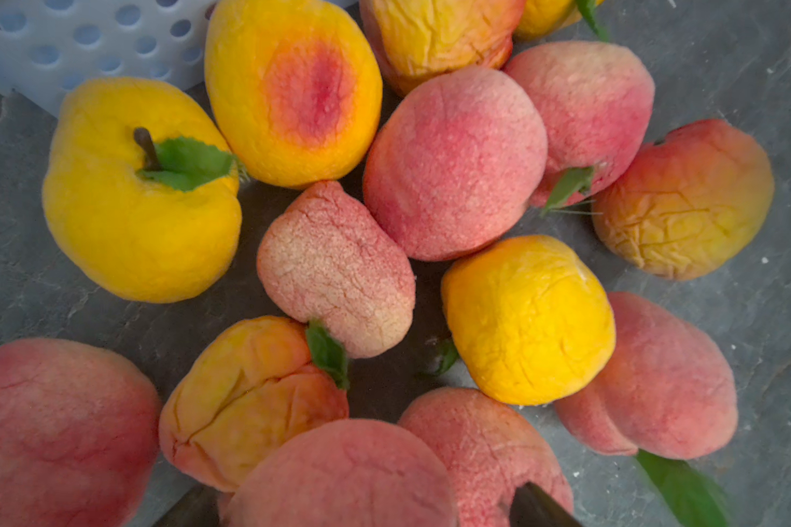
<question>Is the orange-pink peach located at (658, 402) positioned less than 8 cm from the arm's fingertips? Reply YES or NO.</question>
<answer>NO.</answer>
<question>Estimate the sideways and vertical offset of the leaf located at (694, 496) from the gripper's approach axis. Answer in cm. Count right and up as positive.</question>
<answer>(+12.8, -4.0)</answer>
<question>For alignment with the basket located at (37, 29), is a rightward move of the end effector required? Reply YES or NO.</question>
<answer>NO.</answer>
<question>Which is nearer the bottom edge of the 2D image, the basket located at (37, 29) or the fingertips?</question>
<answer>The fingertips.</answer>
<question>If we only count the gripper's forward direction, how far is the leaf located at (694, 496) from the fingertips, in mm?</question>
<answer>29</answer>
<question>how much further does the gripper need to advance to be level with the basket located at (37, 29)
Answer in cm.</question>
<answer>6.6</answer>
